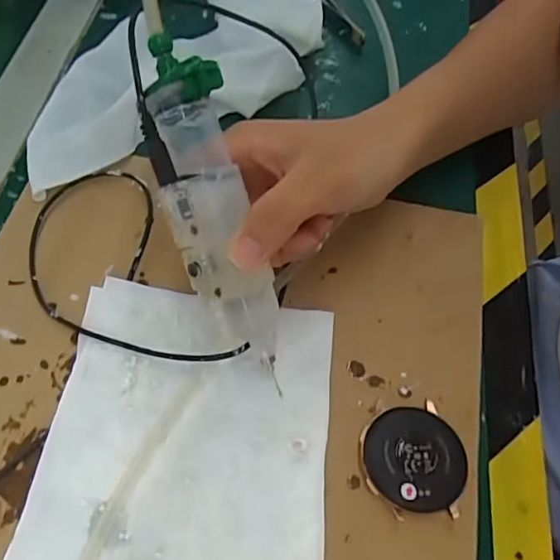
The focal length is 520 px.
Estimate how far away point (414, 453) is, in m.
0.220
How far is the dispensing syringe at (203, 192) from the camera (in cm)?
21.7
